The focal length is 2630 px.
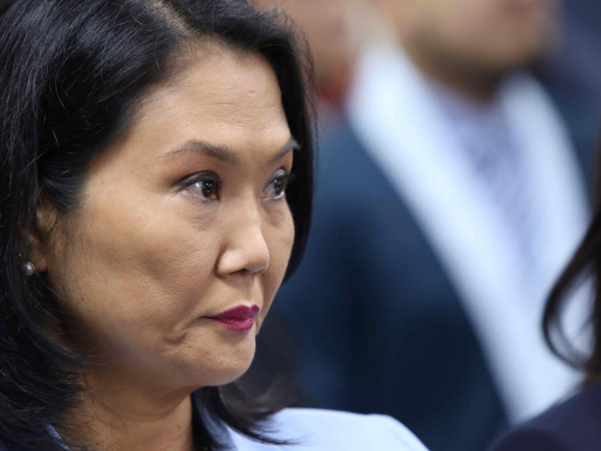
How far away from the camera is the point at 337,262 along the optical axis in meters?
7.48

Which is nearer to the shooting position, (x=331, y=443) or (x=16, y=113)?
(x=16, y=113)

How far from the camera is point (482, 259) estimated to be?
26.4ft

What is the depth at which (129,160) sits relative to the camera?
3.33 m

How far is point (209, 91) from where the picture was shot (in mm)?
3411

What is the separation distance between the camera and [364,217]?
7.59 m

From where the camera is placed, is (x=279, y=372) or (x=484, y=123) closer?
(x=279, y=372)

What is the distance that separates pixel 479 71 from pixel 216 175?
5240 millimetres

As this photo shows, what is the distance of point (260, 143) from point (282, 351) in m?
1.53

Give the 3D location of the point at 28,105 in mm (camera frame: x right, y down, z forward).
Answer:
(-346, -152, 3341)

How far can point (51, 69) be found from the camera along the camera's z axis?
11.0 feet

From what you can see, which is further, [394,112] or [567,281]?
[394,112]

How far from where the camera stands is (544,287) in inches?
337

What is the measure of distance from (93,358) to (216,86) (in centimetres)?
40

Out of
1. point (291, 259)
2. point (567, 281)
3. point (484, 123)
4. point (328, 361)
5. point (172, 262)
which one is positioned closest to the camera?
point (172, 262)

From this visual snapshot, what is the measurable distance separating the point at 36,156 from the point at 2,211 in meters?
0.08

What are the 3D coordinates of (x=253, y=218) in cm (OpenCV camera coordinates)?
(-6, -1, 347)

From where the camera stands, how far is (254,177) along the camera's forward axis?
11.5 ft

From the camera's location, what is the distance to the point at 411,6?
8641 millimetres

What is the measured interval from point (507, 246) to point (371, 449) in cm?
431

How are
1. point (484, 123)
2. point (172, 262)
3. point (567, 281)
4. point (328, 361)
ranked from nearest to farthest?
point (172, 262)
point (567, 281)
point (328, 361)
point (484, 123)

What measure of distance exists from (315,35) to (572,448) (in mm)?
4813

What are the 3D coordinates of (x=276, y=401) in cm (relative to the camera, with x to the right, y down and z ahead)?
(-4, 29, 425)
